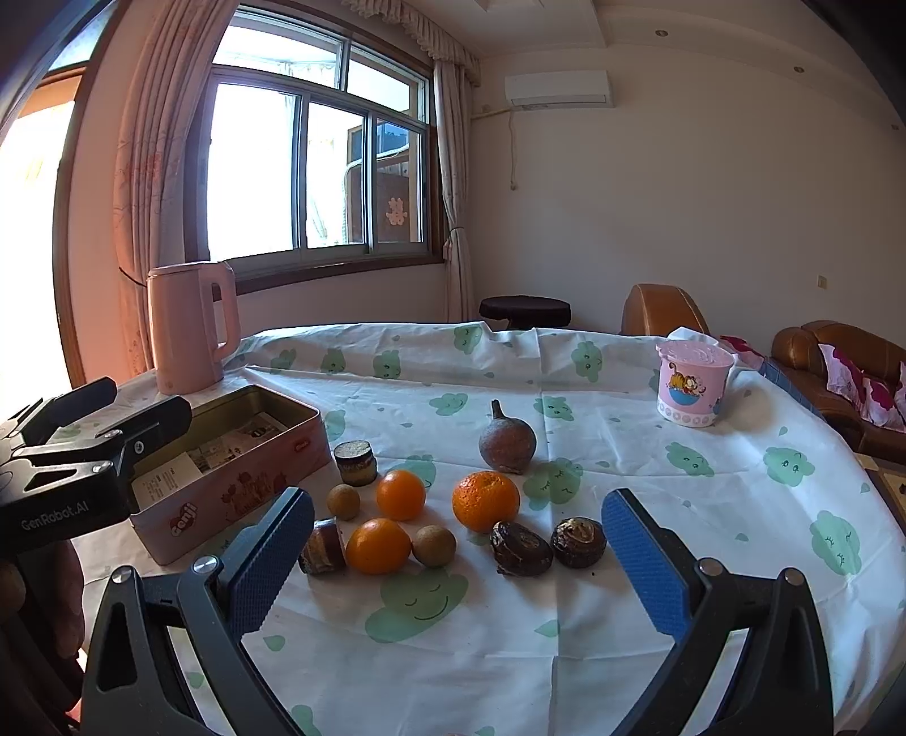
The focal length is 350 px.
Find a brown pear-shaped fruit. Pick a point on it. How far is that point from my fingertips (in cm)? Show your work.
Where the fingertips would meet: at (459, 486), depth ≈ 12.9 cm
Brown pear-shaped fruit: at (506, 442), depth ≈ 27.6 cm
Forward = object depth - fingertip depth = 27.6 - 12.9 = 14.7 cm
Right of the fingertips ≈ 3.9 cm
Down from the fingertips ≈ 0.5 cm
Straight-line distance = √(forward² + right² + down²) = √(14.7² + 3.9² + 0.5²) = 15.2 cm
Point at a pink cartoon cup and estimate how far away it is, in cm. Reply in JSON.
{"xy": [691, 382], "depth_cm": 32.8}
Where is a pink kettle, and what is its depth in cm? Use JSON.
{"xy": [190, 328], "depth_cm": 44.2}
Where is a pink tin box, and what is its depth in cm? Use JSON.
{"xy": [227, 480], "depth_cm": 21.4}
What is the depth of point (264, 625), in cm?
14.3
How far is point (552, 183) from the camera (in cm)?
214.6
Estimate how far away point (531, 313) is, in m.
2.053
